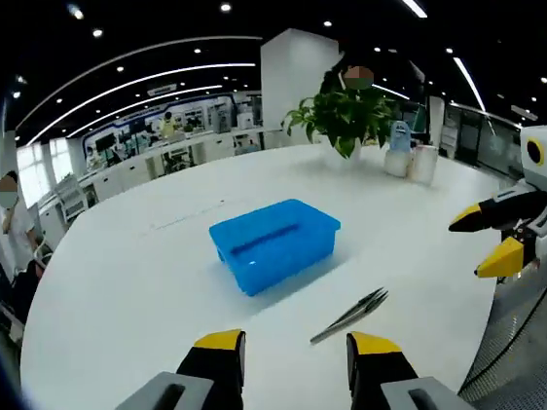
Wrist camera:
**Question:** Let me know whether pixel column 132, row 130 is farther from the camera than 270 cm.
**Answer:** Yes.

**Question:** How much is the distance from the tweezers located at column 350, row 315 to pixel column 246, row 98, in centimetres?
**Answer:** 558 cm.

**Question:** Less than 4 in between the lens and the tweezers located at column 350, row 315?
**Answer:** No.

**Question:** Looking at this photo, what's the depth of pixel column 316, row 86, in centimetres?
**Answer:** 289 cm.

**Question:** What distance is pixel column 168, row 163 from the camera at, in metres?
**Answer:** 4.30 m.

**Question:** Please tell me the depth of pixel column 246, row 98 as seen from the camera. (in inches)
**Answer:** 192 in.

